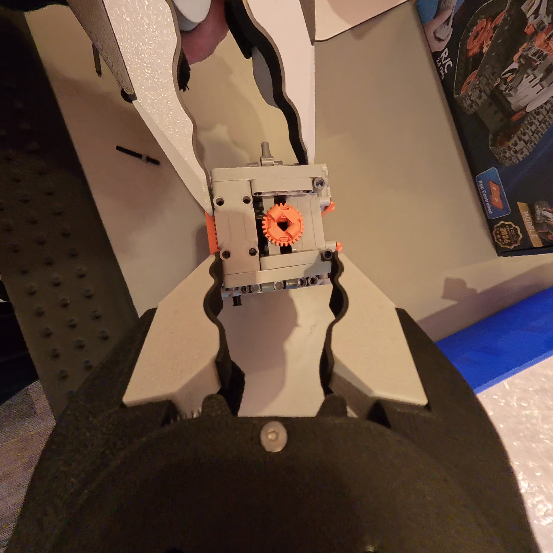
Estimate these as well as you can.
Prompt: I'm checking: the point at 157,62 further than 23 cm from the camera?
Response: No.

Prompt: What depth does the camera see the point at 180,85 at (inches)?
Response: 5.4 in.

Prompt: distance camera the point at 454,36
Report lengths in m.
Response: Maybe 0.243 m.

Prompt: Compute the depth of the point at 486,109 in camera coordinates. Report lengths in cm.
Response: Its depth is about 23.5 cm.

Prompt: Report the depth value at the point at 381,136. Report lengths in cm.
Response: It's roughly 26.9 cm from the lens.

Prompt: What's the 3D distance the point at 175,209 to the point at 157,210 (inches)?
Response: Around 0.8 in.

